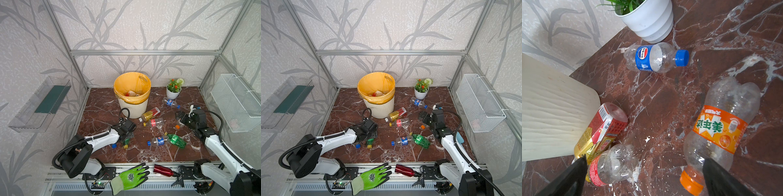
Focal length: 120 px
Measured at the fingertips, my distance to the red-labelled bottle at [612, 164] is 149 mm.
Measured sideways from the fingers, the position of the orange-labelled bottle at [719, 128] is 98 mm to the right.
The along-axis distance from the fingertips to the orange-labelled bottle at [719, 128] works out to 52 mm.
